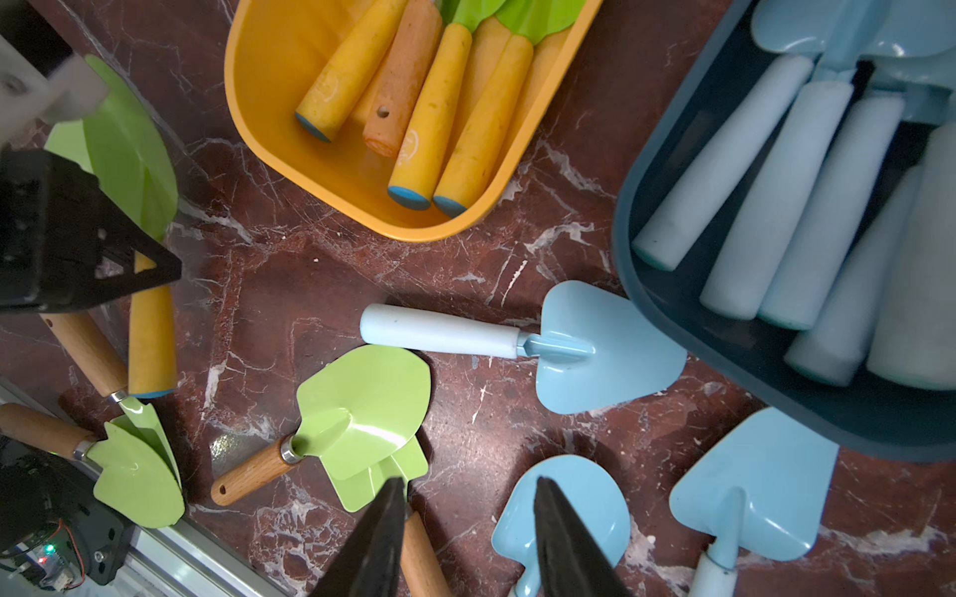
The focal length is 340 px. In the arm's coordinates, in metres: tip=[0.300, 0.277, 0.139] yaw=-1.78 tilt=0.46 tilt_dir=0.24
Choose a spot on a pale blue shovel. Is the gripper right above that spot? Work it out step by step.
Pale blue shovel: at (752, 494)
Going straight down, the gripper lands at: (512, 371)
Error right in the image ~ 0.140 m
Error up in the image ~ -0.059 m
Image right, in the arm's axes = (cos(yaw), sin(yaw)) = (cos(-1.78), sin(-1.78)) = (-0.208, -0.978)
Image up, in the arm's axes = (-sin(yaw), cos(yaw)) = (0.978, -0.208)
Move = error right * image right + error up * image up = 0.140 * (-0.208, -0.978) + (-0.059) * (0.978, -0.208) = (-0.087, -0.125) m
Goal = tip + move = (0.300, 0.277) + (-0.087, -0.125) = (0.213, 0.152) m
Distance to move = sqrt((-0.087)**2 + (-0.125)**2) = 0.152 m
Lined up (within 0.02 m)? 0.152 >= 0.02, so no
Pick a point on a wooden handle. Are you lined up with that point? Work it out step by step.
Wooden handle: at (74, 328)
Going straight down, the gripper lands at: (512, 371)
Error right in the image ~ -0.346 m
Error up in the image ~ 0.017 m
Image right, in the arm's axes = (cos(yaw), sin(yaw)) = (cos(-1.78), sin(-1.78)) = (-0.208, -0.978)
Image up, in the arm's axes = (-sin(yaw), cos(yaw)) = (0.978, -0.208)
Move = error right * image right + error up * image up = -0.346 * (-0.208, -0.978) + 0.017 * (0.978, -0.208) = (0.089, 0.335) m
Goal = tip + move = (0.300, 0.277) + (0.089, 0.335) = (0.389, 0.612) m
Distance to move = sqrt(0.089**2 + 0.335**2) = 0.347 m
Lined up (within 0.02 m)? 0.347 >= 0.02, so no
